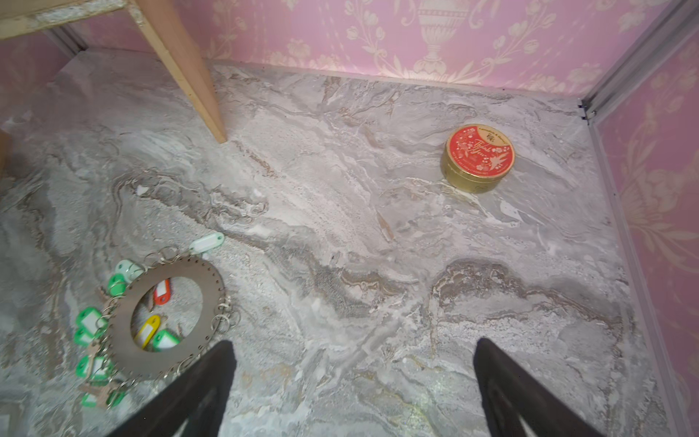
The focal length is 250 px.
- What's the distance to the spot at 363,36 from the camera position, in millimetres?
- 476mm, roughly.
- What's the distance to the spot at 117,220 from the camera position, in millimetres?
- 387mm, roughly.
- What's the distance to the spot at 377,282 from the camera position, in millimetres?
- 329mm, roughly.
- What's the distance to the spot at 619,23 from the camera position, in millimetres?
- 381mm, roughly.
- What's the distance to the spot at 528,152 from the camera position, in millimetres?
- 412mm, roughly.
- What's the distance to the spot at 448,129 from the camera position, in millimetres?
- 440mm, roughly.
